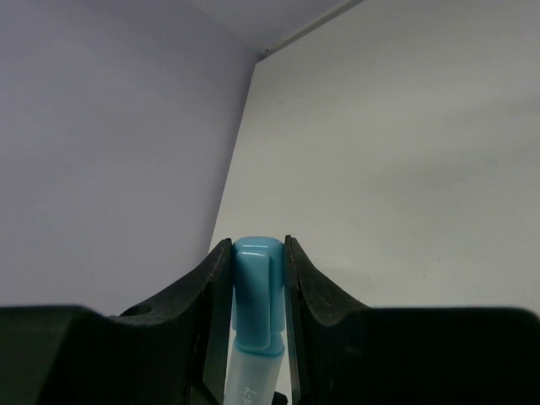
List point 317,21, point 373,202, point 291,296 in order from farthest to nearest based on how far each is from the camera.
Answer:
1. point 317,21
2. point 373,202
3. point 291,296

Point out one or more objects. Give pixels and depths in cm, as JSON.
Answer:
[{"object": "cap", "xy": [256, 291], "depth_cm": 13.4}, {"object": "purple wall", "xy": [110, 152], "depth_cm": 57.0}]

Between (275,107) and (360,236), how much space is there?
0.339m

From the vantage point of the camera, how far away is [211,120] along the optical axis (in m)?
0.687

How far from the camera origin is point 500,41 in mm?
328

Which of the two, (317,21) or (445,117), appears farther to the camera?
(317,21)

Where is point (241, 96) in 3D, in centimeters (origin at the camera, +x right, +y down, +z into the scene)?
(-6.5, -23.8, 73.1)

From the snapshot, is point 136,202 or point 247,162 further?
point 247,162

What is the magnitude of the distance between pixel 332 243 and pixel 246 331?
29.4cm

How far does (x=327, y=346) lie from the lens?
1.87 inches

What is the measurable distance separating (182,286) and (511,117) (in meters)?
0.334

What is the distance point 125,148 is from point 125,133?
0.025 metres

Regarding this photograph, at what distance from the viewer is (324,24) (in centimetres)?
58.6

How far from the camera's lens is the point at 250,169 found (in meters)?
0.633

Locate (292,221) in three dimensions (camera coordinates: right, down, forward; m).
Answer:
(0.031, 0.024, 0.493)

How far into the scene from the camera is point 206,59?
2.231ft

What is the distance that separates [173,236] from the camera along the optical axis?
0.637 metres

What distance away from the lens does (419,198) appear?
34.7 cm
